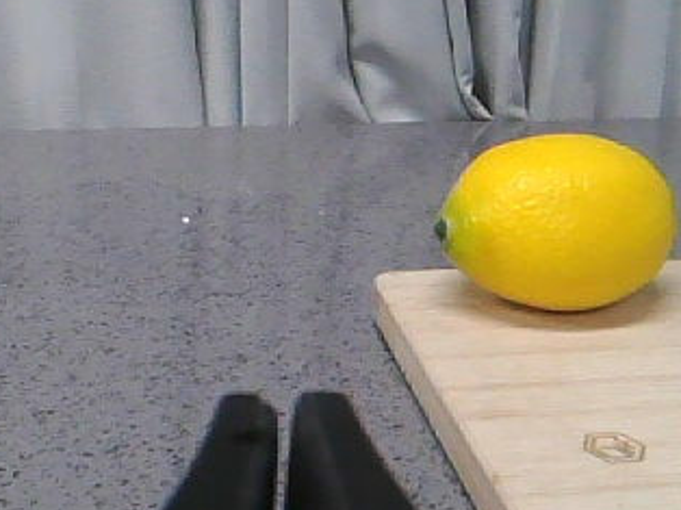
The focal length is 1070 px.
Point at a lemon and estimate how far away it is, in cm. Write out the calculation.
Position in the image: (558, 222)
Endpoints: (439, 222), (677, 222)
Size in the image = 677 − 439 = 238 px
Real size ≈ 8.5 cm
Distance = focal length × real size ÷ size in the image = 1070 × 8.5 ÷ 238 = 38.2 cm
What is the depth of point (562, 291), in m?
0.373
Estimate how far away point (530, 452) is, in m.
0.303
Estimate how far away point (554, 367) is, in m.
0.355
